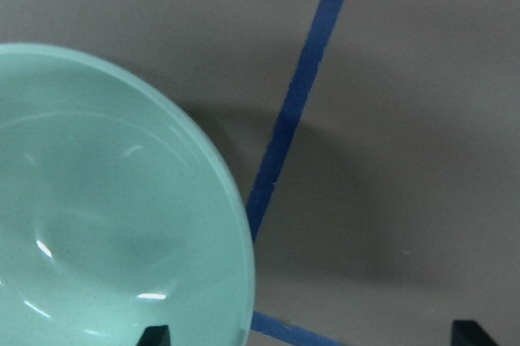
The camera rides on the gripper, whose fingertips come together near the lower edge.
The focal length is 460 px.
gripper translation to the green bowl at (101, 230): Left 91 mm, up 23 mm, forward 52 mm
